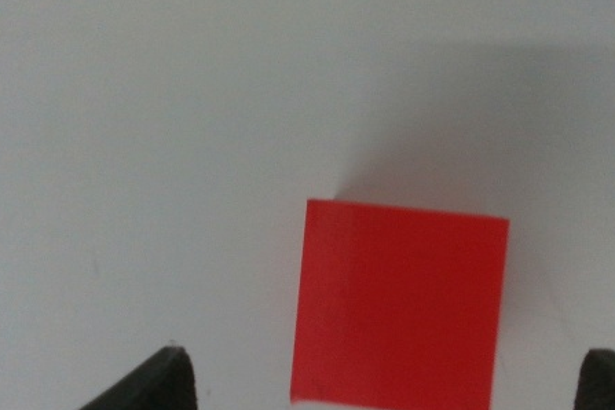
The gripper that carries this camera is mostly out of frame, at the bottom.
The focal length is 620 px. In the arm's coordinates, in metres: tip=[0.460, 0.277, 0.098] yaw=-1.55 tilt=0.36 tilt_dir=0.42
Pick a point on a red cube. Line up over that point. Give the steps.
Red cube: pixel (401, 279)
Where the gripper would land: (396, 353)
Offset right in the picture: about 0.001 m
Offset up in the picture: about 0.019 m
Picture right, in the arm's axes = (cos(yaw), sin(yaw)) = (cos(-1.55), sin(-1.55)) = (0.021, -1.000)
Picture up, in the arm's axes = (-sin(yaw), cos(yaw)) = (1.000, 0.021)
Move = offset right * picture right + offset up * picture up = 0.001 * (0.021, -1.000) + 0.019 * (1.000, 0.021) = (0.019, -0.001) m
Goal = tip + move = (0.460, 0.277) + (0.019, -0.001) = (0.479, 0.276) m
Length of the move = sqrt(0.019^2 + (-0.001)^2) = 0.019 m
Lined up before moving (within 0.02 m)? 0.019 < 0.02, so yes
